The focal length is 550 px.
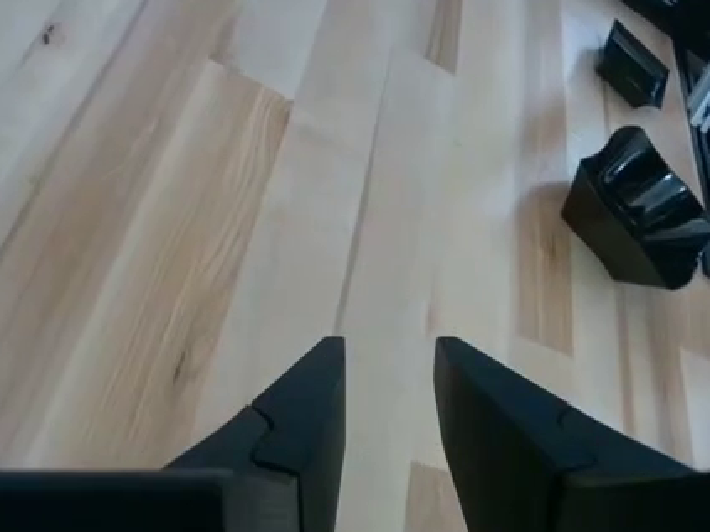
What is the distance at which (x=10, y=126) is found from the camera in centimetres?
19.3

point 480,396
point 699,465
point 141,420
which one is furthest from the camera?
point 699,465

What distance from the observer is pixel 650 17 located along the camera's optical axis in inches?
19.76

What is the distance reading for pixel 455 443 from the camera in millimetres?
92

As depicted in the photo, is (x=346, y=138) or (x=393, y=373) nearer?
(x=393, y=373)

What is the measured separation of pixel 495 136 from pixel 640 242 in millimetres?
100

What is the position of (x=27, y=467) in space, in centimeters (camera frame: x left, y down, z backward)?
(9.6, 5.9, -15.6)

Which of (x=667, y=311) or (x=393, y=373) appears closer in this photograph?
(x=393, y=373)

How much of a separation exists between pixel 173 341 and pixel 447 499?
0.406 ft

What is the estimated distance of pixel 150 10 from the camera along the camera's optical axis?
0.242 meters

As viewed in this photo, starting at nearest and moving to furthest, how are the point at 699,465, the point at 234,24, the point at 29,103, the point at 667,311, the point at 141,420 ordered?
the point at 141,420 → the point at 29,103 → the point at 234,24 → the point at 699,465 → the point at 667,311

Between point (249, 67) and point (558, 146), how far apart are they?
205 millimetres

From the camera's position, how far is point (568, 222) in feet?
1.067

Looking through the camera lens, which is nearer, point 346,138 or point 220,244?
point 220,244

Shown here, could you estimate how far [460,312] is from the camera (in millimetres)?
259

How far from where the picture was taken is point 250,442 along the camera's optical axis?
6.4cm

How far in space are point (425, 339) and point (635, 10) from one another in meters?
0.430

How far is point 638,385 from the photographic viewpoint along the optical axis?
29.8cm

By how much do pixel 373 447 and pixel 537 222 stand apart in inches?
6.70

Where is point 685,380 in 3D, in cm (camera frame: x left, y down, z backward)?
(-19.4, 6.7, -32.0)

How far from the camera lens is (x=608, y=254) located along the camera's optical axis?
1.037 feet

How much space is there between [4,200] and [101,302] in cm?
4.8

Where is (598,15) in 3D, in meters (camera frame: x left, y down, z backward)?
(-0.204, -0.209, -0.458)
